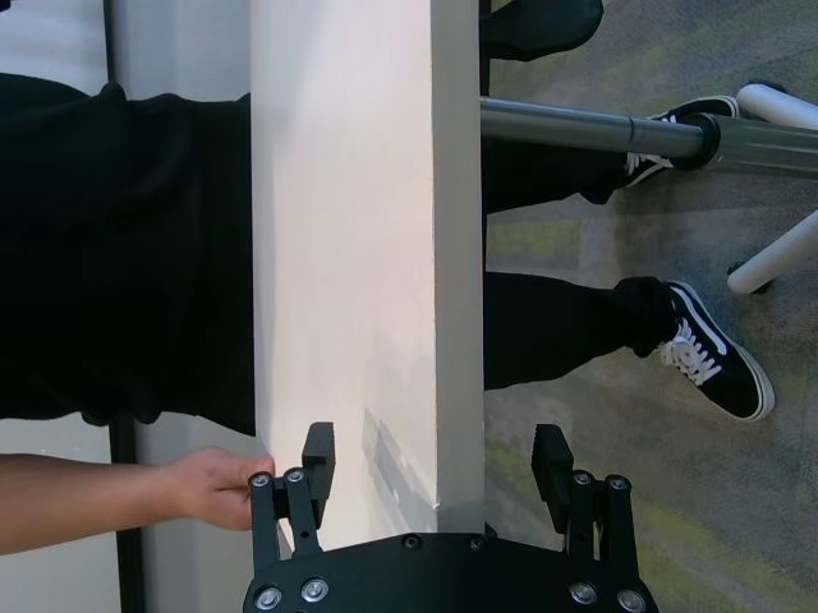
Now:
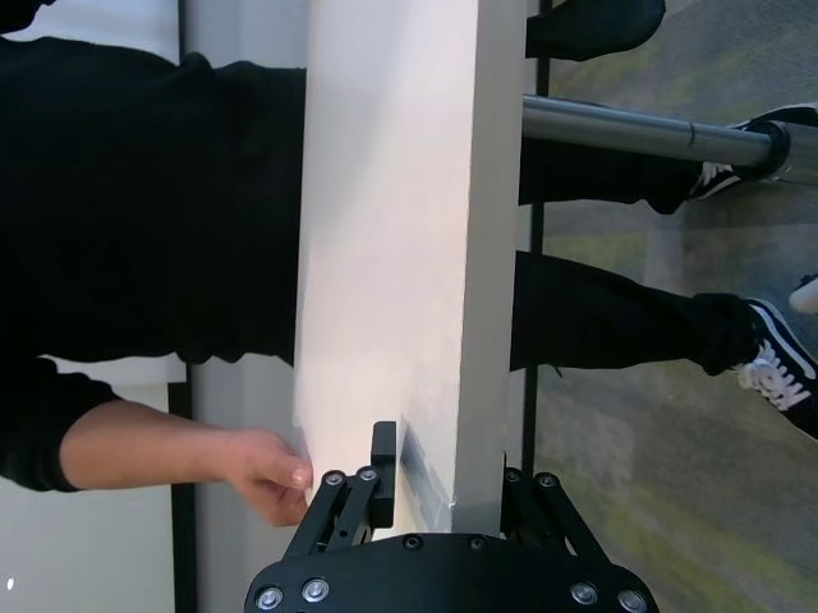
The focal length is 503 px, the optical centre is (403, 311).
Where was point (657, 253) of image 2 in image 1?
[590, 239]
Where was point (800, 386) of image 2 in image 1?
[713, 361]
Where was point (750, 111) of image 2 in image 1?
[669, 102]
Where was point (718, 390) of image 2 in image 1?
[645, 368]
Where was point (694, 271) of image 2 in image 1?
[624, 256]
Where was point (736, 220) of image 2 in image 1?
[659, 206]
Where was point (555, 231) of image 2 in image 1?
[498, 219]
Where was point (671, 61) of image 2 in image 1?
[600, 53]
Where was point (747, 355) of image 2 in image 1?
[668, 334]
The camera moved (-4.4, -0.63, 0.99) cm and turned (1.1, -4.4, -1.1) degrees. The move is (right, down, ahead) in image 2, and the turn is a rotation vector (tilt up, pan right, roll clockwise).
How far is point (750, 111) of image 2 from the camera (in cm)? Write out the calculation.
Match in image 1: (669, 102)
Lens distortion: small
Corrected for the turn = (669, 102) rotated by (-1.1, 4.4, 1.1) degrees = (722, 110)
Disparity in x = 722 − 750 = -28 px
Pixels from centre = 722 − 403 = 319 px
Depth = (focal length × move right − pixels from centre × move ahead) ÷ disparity = (503 × (-4.4) − 319 × 0.99) ÷ (-28) = (-2213.2 − 315.81) ÷ (-28) = -2529.01 ÷ (-28) = 90.3 cm
